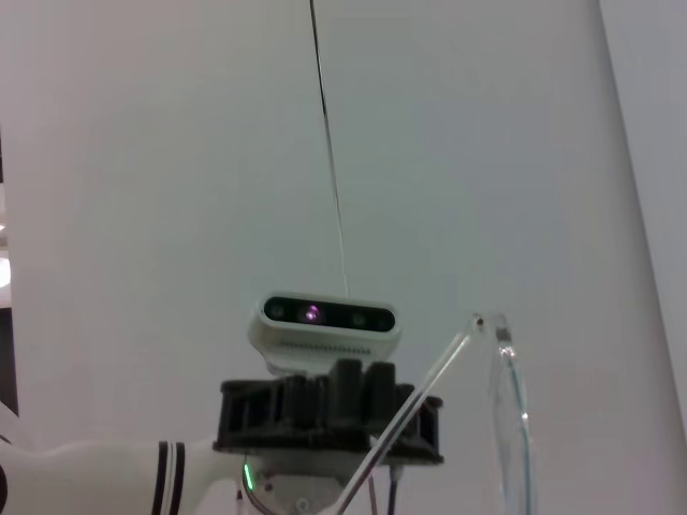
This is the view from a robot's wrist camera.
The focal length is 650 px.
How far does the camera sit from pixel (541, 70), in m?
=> 0.87 m
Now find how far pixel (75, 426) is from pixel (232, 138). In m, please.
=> 0.40 m
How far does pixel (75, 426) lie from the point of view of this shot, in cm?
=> 79 cm
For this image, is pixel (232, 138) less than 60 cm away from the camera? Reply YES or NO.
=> NO
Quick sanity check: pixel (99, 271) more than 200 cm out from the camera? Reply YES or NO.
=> NO
